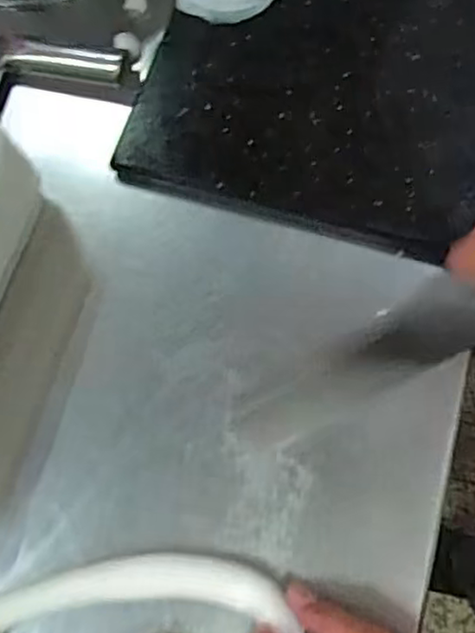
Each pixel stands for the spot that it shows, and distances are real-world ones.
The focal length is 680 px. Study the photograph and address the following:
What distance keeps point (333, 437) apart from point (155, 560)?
145 millimetres

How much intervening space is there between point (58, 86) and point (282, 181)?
230 millimetres

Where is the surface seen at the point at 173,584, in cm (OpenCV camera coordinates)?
(-4.1, 17.2, 47.6)

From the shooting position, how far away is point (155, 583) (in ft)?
1.568

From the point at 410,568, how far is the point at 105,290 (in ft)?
0.987

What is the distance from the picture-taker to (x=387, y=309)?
1.685 ft

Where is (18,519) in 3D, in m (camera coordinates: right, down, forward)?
(-0.155, 0.141, 0.515)

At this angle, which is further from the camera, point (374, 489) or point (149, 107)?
point (149, 107)

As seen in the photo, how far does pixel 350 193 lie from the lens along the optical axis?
20.69 inches

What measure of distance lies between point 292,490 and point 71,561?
15.6cm

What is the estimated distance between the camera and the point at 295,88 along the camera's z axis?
550 mm

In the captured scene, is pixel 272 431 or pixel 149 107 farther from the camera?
pixel 149 107

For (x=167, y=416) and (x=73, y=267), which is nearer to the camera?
(x=167, y=416)

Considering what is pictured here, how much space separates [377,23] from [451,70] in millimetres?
78

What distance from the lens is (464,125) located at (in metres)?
0.526

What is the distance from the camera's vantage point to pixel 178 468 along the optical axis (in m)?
0.503

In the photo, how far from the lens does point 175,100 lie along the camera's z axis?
1.836 ft

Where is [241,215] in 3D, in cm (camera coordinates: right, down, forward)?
(0.4, -8.2, 54.2)

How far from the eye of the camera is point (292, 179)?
533 millimetres

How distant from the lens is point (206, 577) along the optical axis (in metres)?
0.475

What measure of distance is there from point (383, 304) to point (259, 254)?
104mm
